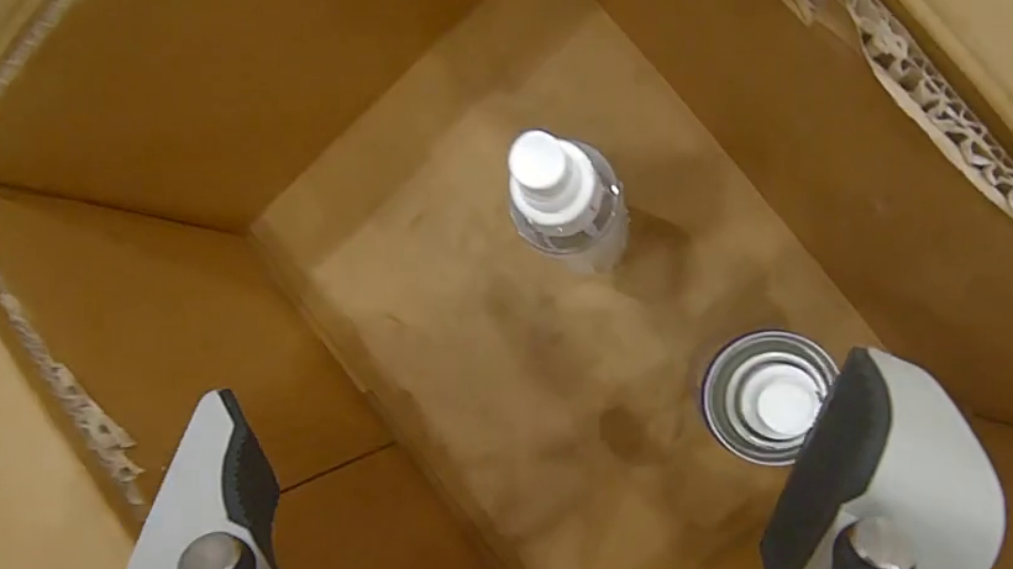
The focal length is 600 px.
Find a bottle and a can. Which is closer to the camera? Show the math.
Bottle: pixel (568, 206), depth ≈ 17.4 cm
Can: pixel (766, 386), depth ≈ 27.7 cm
Compare the depths: 17.4 < 27.7
Answer: bottle
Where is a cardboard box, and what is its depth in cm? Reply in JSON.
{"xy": [919, 30], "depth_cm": 12.3}
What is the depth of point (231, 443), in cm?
9.9
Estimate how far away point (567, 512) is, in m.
0.300
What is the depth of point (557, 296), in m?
0.297
